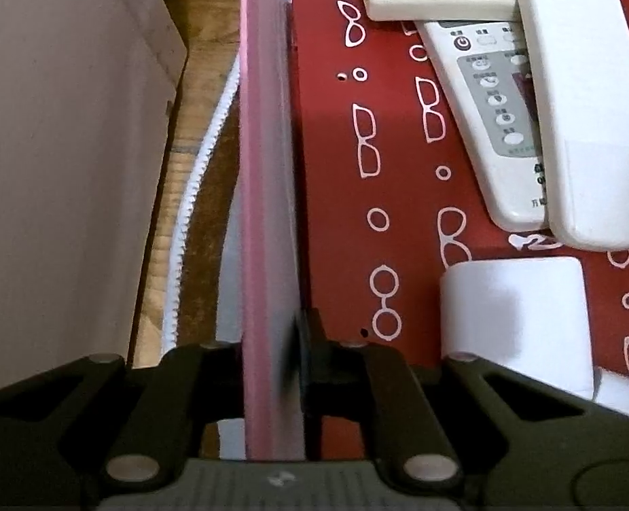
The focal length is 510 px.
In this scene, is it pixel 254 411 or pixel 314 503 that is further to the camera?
pixel 254 411

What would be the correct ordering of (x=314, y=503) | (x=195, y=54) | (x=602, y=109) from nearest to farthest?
(x=314, y=503) → (x=602, y=109) → (x=195, y=54)

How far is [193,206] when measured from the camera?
22.3cm

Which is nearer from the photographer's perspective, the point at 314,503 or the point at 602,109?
the point at 314,503

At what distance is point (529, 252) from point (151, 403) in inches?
6.12

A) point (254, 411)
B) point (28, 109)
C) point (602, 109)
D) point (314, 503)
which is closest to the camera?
point (314, 503)

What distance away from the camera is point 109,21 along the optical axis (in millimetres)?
158

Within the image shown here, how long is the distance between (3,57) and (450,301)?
0.154m

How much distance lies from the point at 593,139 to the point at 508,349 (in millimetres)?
88

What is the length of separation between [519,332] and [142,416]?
127 mm

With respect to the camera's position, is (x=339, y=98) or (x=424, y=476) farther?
(x=339, y=98)

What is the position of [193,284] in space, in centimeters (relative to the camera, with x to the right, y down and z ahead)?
(-5.2, 1.3, 21.7)

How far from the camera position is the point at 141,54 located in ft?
0.627

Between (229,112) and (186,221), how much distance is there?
0.185 ft

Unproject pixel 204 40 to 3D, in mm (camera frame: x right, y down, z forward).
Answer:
(-57, -112, 246)

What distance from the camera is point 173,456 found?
6.2 centimetres

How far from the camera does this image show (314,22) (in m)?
0.207

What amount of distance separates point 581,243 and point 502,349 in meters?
0.052

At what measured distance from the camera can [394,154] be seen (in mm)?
196

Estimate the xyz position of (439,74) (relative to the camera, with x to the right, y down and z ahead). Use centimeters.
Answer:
(5.3, -7.5, 20.1)

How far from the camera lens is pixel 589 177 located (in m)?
0.171

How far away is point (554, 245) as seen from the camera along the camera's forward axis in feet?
0.600

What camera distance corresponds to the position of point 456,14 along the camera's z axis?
0.194m
